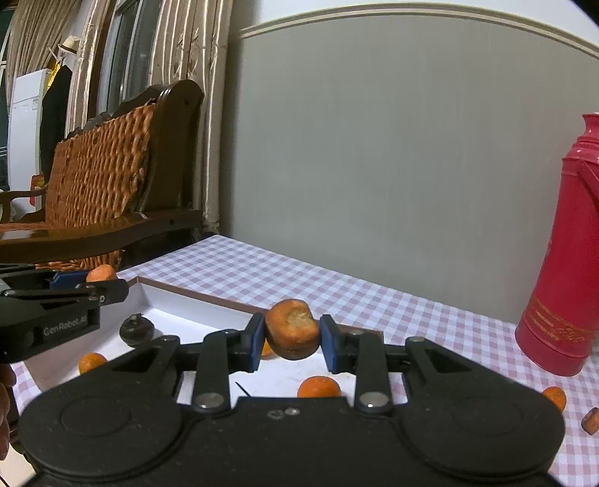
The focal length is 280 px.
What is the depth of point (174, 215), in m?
0.606
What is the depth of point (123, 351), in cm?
27.1
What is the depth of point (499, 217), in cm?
37.9
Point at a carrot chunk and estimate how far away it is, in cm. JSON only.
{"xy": [292, 327], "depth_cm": 13.4}
